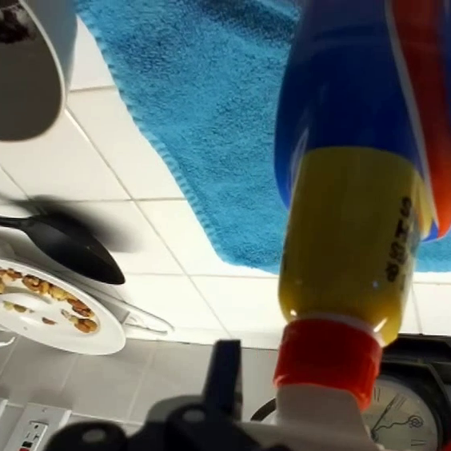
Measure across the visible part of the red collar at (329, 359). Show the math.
Actual size ≈ 3.1 cm
Opposite edges: (280, 346), (378, 372)
Size in the image = √((378 - 280)² + (372 - 346)²) = 101 px
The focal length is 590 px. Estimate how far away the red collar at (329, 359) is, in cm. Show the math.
Distance from the camera = focal length × actual size / size in the image = 590 × 3.1 / 101 = 18.1 cm
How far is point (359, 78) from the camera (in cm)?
19.4
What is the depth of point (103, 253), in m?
0.573
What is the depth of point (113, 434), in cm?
11.2
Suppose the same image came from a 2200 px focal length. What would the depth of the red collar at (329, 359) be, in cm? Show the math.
Distance from the camera = focal length × actual size / size in the image = 2200 × 3.1 / 101 = 67.5 cm
